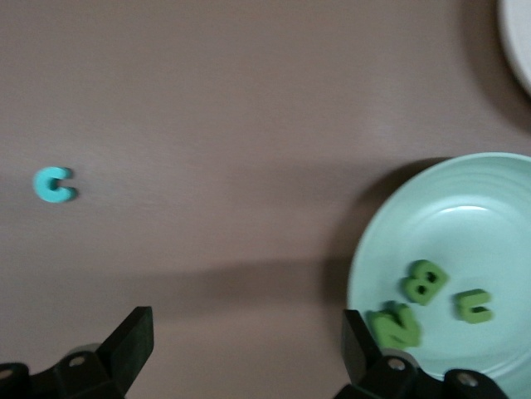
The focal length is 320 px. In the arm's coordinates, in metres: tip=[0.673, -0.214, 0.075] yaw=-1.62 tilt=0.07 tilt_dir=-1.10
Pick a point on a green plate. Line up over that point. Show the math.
Green plate: at (465, 208)
Where the gripper would land: (248, 280)
Error right in the image ≈ 0.164 m
Error up in the image ≈ 0.051 m
Image right, in the arm's axes = (cos(yaw), sin(yaw)) = (cos(-1.62), sin(-1.62)) = (-0.049, -0.999)
Image up, in the arm's axes = (-sin(yaw), cos(yaw)) = (0.999, -0.049)
Move = error right * image right + error up * image up = 0.164 * (-0.049, -0.999) + 0.051 * (0.999, -0.049) = (0.043, -0.166) m
New position = tip + move = (0.673, -0.214) + (0.043, -0.166) = (0.716, -0.380) m
Distance to move = sqrt(0.043^2 + (-0.166)^2) = 0.171 m
Lined up to begin with (within 0.02 m)? 0.171 >= 0.02, so no
